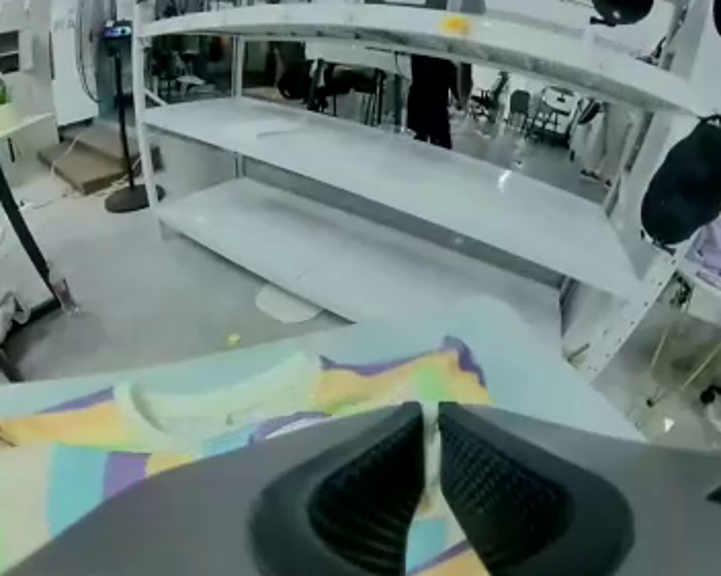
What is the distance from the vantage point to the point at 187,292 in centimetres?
127.4

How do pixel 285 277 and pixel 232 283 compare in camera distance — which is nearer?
pixel 285 277

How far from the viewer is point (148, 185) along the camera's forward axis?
138.0 cm

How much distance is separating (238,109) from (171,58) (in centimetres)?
391.5

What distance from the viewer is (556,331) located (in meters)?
0.989

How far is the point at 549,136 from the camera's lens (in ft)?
13.686

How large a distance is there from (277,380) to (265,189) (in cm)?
164.6

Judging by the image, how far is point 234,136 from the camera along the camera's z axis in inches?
36.12

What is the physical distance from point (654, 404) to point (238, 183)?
2.398 meters

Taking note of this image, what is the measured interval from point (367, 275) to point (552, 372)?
924mm

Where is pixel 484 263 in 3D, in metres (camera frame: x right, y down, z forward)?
(0.554, -0.106, 1.303)

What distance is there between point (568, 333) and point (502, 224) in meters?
0.715

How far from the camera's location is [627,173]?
2.570 ft

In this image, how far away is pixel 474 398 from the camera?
0.220 m

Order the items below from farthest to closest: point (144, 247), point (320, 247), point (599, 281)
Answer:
point (144, 247) > point (320, 247) > point (599, 281)

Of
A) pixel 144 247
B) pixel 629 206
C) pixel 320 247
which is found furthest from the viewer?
pixel 144 247

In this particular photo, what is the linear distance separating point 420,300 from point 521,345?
30.83 inches

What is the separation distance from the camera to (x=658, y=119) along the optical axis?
618 mm

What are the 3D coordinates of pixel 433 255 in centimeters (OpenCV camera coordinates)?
(31.9, -14.4, 132.6)

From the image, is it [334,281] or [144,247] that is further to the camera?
[144,247]

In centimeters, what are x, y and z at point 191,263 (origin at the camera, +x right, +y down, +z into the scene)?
(-80.1, -10.3, 141.7)

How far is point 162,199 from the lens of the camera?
6.236ft

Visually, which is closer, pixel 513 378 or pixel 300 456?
pixel 300 456
